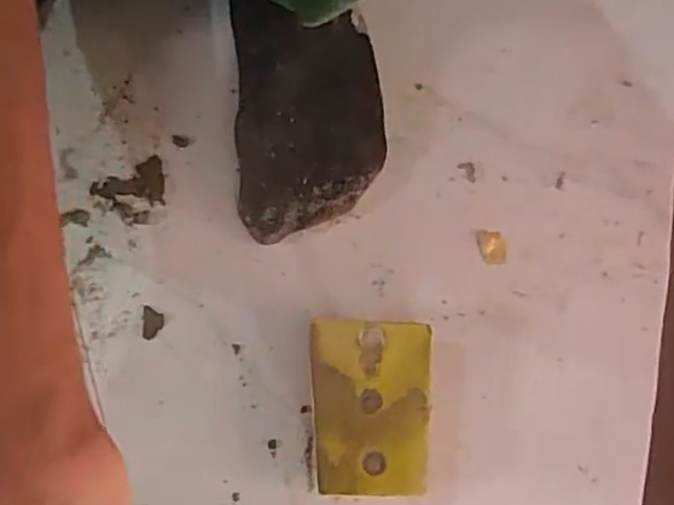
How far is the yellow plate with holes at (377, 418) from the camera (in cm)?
43.2
